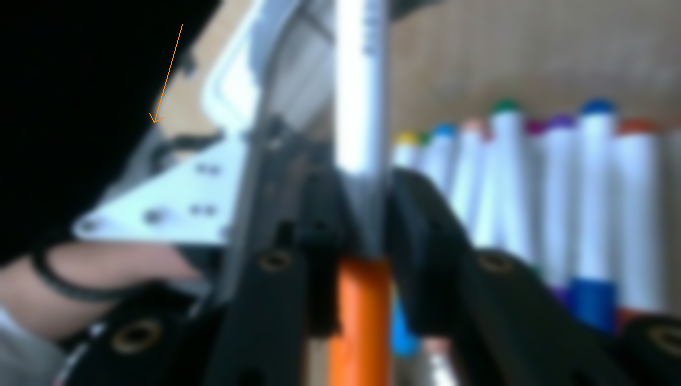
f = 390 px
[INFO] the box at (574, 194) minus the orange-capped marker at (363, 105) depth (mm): 96
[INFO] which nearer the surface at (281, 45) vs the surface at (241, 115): surface at (281, 45)
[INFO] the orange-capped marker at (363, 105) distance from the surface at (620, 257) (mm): 155
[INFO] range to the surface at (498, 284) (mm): 65
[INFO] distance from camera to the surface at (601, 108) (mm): 197
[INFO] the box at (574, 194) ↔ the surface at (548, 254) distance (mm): 32
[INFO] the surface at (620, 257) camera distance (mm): 182
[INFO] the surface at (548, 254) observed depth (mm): 193
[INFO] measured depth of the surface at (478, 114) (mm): 251
